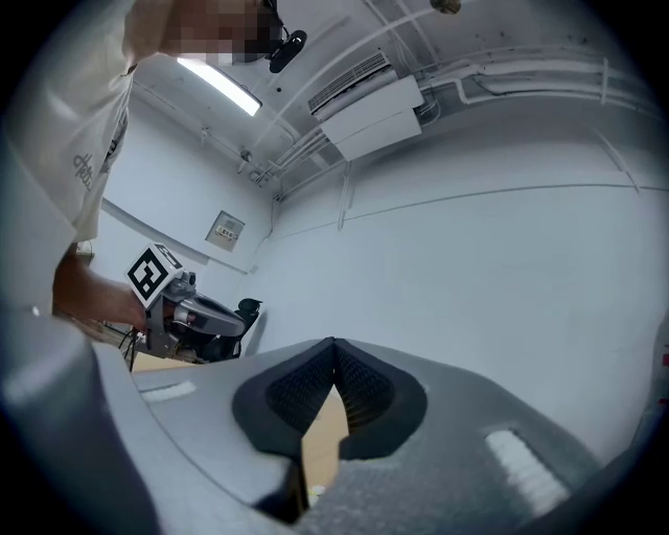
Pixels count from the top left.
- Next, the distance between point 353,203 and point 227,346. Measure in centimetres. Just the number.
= 196
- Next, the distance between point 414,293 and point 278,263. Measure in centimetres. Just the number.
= 164
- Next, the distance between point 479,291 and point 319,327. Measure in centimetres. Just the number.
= 104
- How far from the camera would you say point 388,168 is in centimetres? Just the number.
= 142
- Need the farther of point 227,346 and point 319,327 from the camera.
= point 227,346
